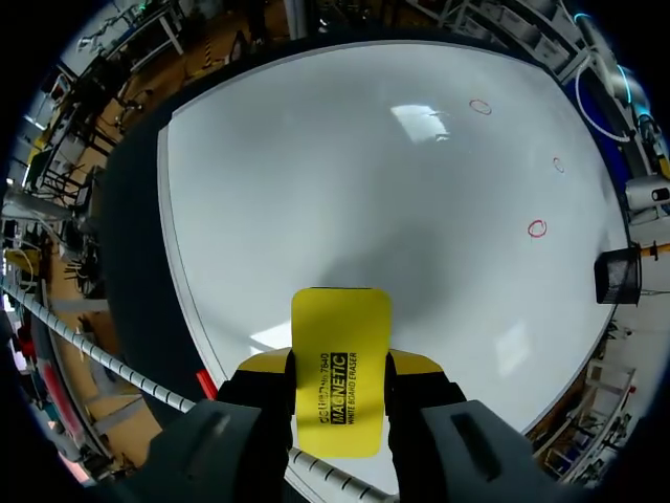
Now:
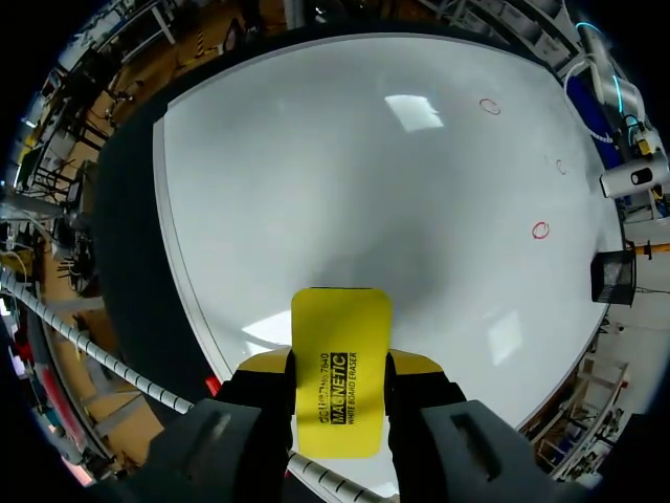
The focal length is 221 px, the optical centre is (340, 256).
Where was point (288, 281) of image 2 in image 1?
[290, 285]
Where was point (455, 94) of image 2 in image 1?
[456, 100]
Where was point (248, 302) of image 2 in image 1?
[250, 306]
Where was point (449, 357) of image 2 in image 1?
[454, 363]
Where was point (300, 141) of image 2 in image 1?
[304, 148]
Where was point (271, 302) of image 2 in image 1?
[273, 305]
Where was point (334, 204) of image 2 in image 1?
[337, 209]
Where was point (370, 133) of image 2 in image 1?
[371, 139]
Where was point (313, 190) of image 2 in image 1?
[316, 195]
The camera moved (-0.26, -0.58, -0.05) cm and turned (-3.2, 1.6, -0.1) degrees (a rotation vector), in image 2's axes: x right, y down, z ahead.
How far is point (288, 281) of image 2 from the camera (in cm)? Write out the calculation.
In image 1: (290, 285)
Lens distortion: small
With the camera's turn undone = (290, 285) rotated by (3.2, -1.6, 0.1) degrees = (284, 273)
Shift in y = 273 - 281 = -8 px, too small to triangulate
Depth ≈ 15.8 cm
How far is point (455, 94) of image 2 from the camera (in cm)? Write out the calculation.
In image 1: (456, 100)
Lens distortion: too large to triangulate
Depth ≈ 17.5 cm
